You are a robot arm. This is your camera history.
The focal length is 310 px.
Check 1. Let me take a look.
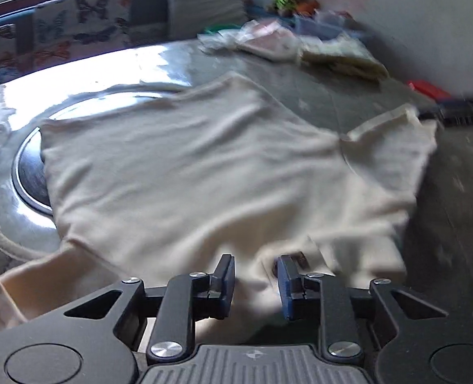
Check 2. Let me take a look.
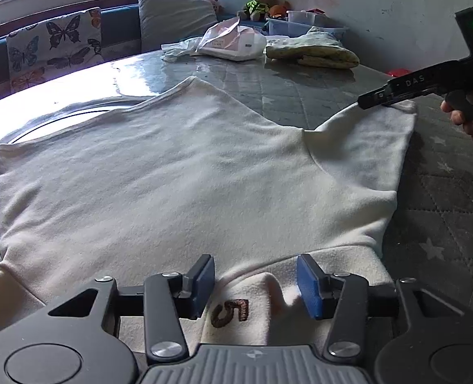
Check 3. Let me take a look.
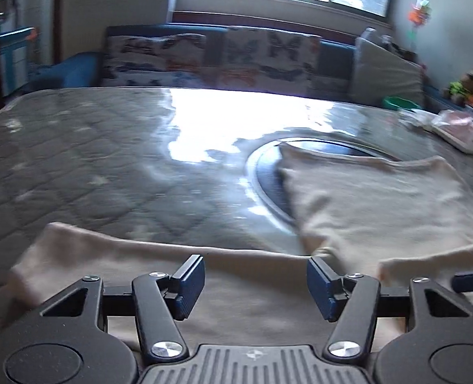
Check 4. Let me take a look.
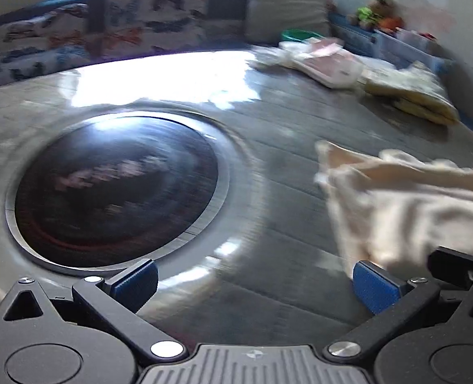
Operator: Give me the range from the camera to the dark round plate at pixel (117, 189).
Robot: 0.27 m.
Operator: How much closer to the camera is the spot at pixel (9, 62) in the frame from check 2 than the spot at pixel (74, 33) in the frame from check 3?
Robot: 0.42 m.
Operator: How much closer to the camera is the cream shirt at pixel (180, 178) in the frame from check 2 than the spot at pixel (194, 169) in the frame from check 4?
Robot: 0.05 m.
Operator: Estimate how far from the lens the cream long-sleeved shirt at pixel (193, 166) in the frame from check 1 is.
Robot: 0.27 m.
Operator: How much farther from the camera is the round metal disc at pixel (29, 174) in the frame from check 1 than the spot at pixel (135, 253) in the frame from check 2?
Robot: 0.07 m.
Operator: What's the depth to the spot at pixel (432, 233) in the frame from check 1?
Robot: 0.23 m.
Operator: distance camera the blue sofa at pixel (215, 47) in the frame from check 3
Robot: 1.72 m.
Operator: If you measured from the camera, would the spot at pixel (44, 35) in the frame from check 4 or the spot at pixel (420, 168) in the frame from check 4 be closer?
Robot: The spot at pixel (420, 168) in the frame from check 4.
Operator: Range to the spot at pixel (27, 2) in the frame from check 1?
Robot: 1.39 m.
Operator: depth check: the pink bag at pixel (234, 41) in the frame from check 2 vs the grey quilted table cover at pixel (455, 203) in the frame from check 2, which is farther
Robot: The pink bag.
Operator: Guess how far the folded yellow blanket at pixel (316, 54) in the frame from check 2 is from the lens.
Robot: 0.53 m.
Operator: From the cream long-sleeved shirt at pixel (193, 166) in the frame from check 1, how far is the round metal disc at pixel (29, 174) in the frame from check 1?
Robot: 0.17 m.
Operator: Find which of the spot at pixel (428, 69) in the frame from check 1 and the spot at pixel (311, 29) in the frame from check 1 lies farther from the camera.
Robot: The spot at pixel (311, 29) in the frame from check 1.
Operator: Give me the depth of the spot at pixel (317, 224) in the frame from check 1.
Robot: 0.22 m.
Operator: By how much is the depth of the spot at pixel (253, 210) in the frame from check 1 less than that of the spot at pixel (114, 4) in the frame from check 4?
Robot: 1.15 m.
